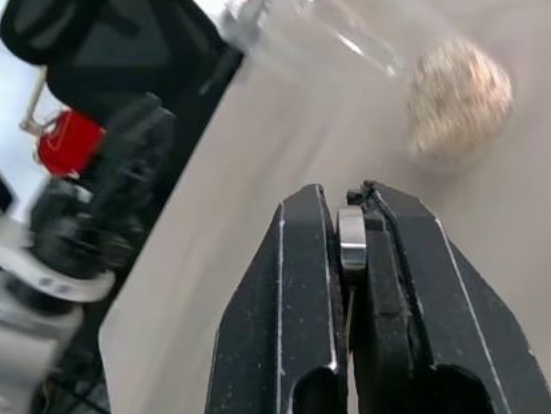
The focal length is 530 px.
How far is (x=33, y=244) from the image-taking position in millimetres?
337

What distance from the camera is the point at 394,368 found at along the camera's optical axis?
6.1cm

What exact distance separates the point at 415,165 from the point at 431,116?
28 mm

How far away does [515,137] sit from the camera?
0.205 metres

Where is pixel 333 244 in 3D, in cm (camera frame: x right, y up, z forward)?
(0.8, -0.5, 7.7)

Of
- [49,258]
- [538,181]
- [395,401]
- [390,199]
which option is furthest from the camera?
[49,258]

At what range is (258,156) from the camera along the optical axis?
1.490 feet

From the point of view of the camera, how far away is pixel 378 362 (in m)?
0.062

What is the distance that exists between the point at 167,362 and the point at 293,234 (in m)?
0.350

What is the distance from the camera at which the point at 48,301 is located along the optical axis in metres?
0.366

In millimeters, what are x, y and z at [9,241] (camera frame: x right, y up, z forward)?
(-165, -21, 332)

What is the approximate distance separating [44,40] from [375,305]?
114.9cm

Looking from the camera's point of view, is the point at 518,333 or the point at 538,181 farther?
the point at 538,181

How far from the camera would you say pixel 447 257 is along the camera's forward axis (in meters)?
0.070

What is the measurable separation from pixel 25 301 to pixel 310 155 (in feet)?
0.704

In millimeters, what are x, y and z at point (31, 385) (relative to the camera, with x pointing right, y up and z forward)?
(-167, -122, 374)

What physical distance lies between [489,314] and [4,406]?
38.2 cm

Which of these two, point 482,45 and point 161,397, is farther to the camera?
point 161,397

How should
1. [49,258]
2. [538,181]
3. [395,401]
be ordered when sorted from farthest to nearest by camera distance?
[49,258]
[538,181]
[395,401]

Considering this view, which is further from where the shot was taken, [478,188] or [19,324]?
[19,324]

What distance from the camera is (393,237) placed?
0.250 feet

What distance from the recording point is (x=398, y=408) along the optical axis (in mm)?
62

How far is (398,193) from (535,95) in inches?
5.92
